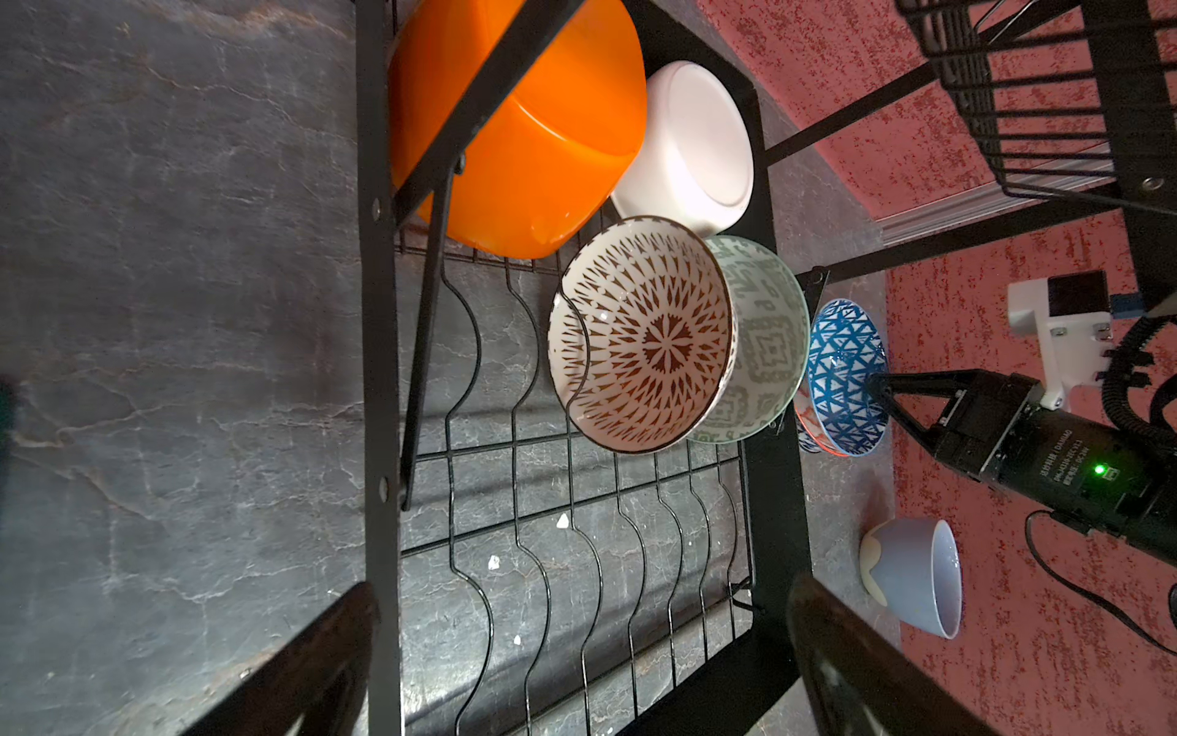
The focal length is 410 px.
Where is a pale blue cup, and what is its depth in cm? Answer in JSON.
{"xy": [911, 574], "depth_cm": 45.4}
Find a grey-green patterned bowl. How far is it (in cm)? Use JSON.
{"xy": [764, 338], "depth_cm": 26.4}
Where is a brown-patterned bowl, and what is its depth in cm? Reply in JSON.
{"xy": [642, 338], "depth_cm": 25.9}
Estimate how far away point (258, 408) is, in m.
0.17
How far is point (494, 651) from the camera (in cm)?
22.2
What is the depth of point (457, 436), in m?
0.22
